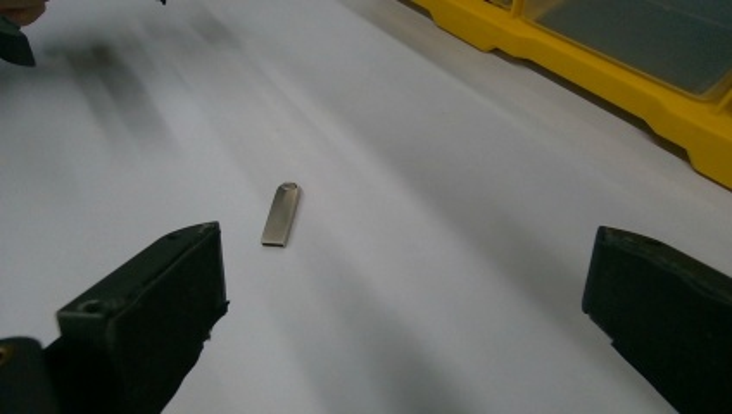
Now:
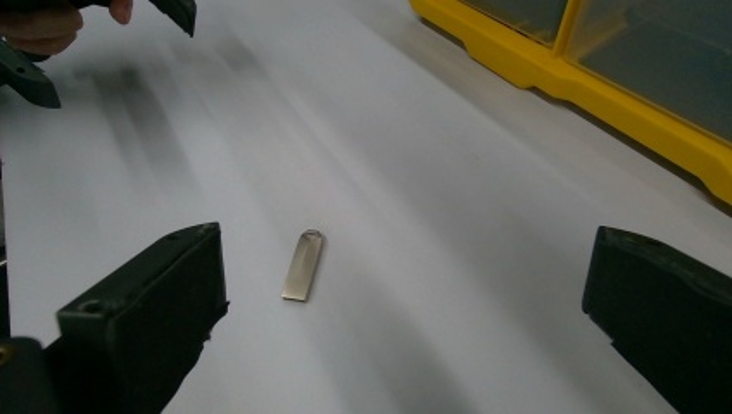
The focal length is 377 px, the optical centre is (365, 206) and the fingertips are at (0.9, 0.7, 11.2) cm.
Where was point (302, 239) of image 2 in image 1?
[279, 191]
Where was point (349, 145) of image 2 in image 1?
[323, 107]
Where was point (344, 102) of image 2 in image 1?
[317, 70]
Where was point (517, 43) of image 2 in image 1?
[478, 7]
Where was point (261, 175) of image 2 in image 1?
[239, 137]
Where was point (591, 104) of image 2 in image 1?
[547, 60]
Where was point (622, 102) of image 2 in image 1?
[575, 55]
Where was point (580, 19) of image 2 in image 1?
out of view
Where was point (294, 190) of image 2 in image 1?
[271, 149]
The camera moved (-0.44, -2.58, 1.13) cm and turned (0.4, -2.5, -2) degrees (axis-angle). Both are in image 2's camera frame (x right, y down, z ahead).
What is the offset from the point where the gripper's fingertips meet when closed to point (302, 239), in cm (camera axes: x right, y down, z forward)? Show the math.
In image 1: (279, 191)
Lens distortion: small
Without the rotation = (279, 191) rotated by (-0.4, 2.5, 2) degrees = (297, 191)
Shift in y = 191 - 239 = -48 px
Pixels from centre = 191 - 206 = -15 px
Depth = (focal length * move down - pixels from centre * move ahead) / shift = (377 * (-2.58) - (-15) * 1.13) / (-48) = (-972.66 - (-16.95)) / (-48) = -955.71 / (-48) = 19.9 cm
Right of the camera = (x - centre x) * depth / focal length = (302 - 365) * 19.9 / 377 = -3.3 cm
Down from the camera = (y - centre y) * depth / focal length = (239 - 206) * 19.9 / 377 = 1.7 cm
Offset = (right, down, depth) - fingertips = (-3.3, 1.7, 19.9) - (0.9, 0.7, 11.2) = (-4.2, 1.0, 8.7) cm
If I closed now, would that point be between the fingertips? no
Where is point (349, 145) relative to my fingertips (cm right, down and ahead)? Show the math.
In image 1: (323, 107)
Lens distortion: small
Without the rotation = (323, 107) rotated by (-0.4, 2.5, 2) degrees = (343, 109)
Shift in y = 109 - 145 = -36 px
Pixels from centre = 109 - 206 = -97 px
Depth = (focal length * move down - pixels from centre * move ahead) / shift = (377 * (-2.58) - (-97) * 1.13) / (-36) = (-972.66 - (-109.61)) / (-36) = -863.05 / (-36) = 24.0 cm
Right of the camera = (x - centre x) * depth / focal length = (349 - 365) * 24.0 / 377 = -1.0 cm
Down from the camera = (y - centre y) * depth / focal length = (145 - 206) * 24.0 / 377 = -3.9 cm
Offset = (right, down, depth) - fingertips = (-1.0, -3.9, 24.0) - (0.9, 0.7, 11.2) = (-1.9, -4.6, 12.8) cm
If I closed now, would that point be between the fingertips? no
